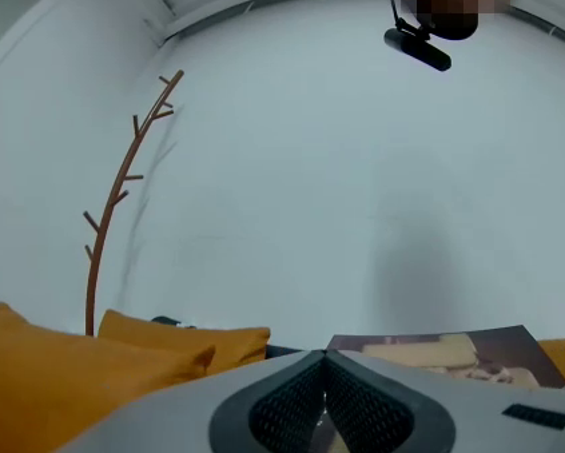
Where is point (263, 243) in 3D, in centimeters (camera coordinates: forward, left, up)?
(58.3, 5.4, -4.9)

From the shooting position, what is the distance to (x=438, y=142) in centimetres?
48.5

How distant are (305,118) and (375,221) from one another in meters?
0.43

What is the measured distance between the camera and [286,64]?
79.3 centimetres

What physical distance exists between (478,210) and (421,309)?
0.32 m

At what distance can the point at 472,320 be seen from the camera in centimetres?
32.9

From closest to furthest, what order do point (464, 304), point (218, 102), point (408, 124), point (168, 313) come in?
point (464, 304) < point (408, 124) < point (168, 313) < point (218, 102)

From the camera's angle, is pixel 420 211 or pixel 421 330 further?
pixel 420 211

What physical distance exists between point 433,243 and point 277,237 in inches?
16.64

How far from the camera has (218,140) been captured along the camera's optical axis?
0.77 meters

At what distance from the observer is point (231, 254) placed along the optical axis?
612 mm

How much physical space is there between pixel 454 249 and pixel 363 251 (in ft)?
0.80

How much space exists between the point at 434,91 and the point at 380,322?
80.2 cm

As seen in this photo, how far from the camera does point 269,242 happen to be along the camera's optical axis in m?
0.58

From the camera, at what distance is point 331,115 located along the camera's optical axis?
2.071 ft

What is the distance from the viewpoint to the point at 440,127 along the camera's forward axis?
495 mm

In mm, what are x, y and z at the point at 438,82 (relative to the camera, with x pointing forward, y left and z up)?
(540, -546, 568)

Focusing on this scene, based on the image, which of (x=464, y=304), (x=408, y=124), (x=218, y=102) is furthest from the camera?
(x=218, y=102)

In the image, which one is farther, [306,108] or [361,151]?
[306,108]

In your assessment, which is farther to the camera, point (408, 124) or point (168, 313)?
point (168, 313)

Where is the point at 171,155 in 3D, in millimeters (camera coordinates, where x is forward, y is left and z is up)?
(859, 494, 317)

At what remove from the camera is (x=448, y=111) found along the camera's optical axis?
0.50 m

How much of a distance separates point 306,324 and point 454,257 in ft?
1.39
